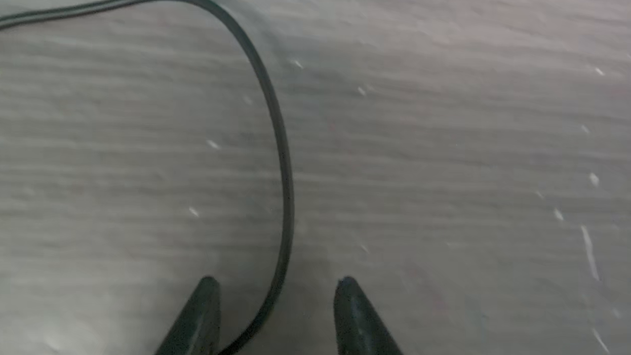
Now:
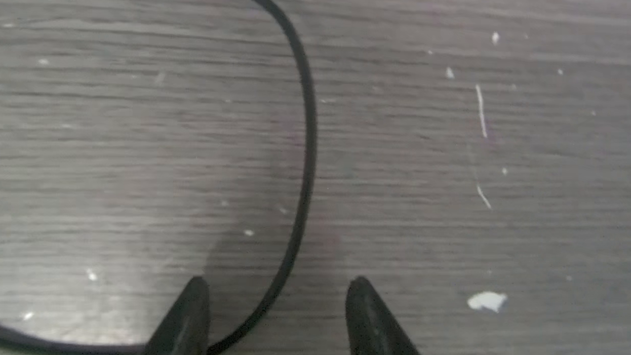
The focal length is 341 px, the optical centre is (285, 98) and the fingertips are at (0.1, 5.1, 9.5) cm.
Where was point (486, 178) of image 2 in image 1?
[601, 321]
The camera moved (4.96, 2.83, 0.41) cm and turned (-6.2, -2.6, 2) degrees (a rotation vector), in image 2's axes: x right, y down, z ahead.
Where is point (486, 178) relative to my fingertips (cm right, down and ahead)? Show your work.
Match in image 1: (601, 321)
Lens distortion: small
Corrected for the turn = (601, 321) rotated by (6.2, 2.6, -2) degrees = (617, 269)
Shift in x = 617 - 486 = 131 px
Pixels from centre = 617 - 285 = 332 px
Depth = (focal length * move right - pixels from centre * move ahead) / shift = (341 * 4.96 - 332 * 0.41) / 131 = (1691.36 - 136.12) / 131 = 1555.24 / 131 = 11.9 cm
Right of the camera: about 7.1 cm
Down from the camera: about 2.6 cm
From the fingertips = (right, down, depth) - fingertips = (7.1, 2.6, 11.9) - (0.1, 5.1, 9.5) = (7.0, -2.5, 2.4) cm
Is that point where the fingertips would close? no
